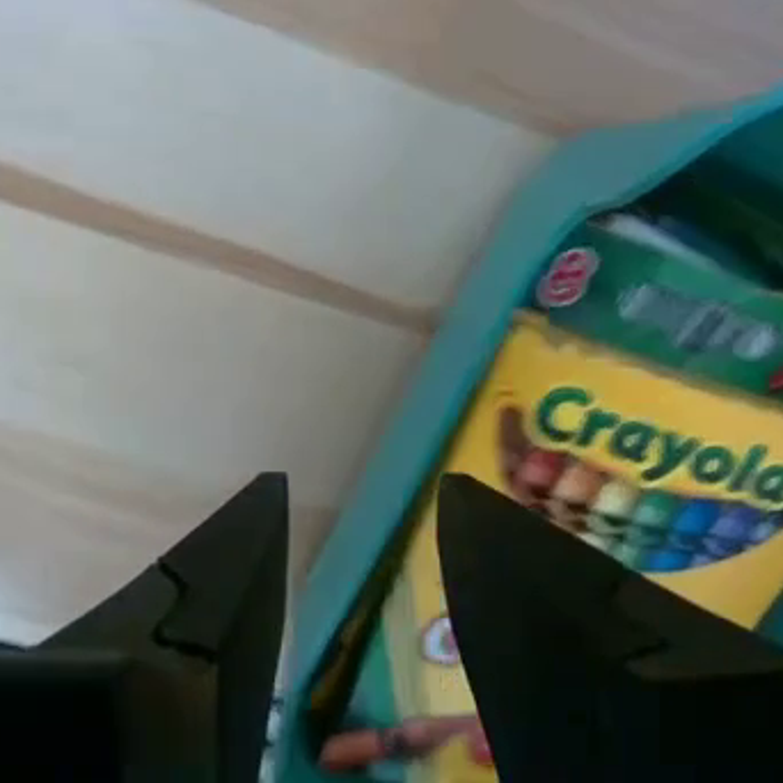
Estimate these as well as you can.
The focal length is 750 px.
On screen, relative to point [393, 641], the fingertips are higher.
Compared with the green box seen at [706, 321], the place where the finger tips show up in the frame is lower.
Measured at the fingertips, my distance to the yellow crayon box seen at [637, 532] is 51mm.
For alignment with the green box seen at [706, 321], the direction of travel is right.
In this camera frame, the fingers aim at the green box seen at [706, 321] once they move up.
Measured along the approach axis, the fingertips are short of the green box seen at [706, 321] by 22mm.
